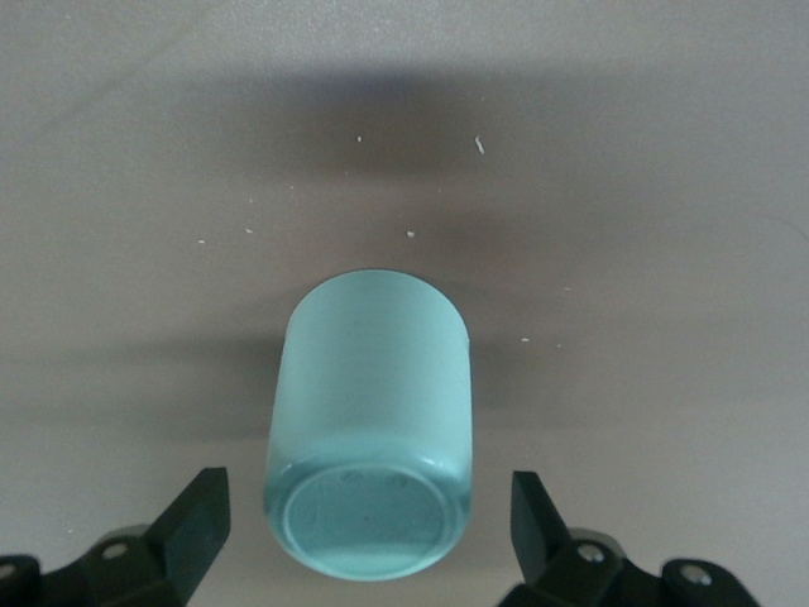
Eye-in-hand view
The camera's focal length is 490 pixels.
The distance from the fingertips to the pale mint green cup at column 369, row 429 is 0.05 metres.
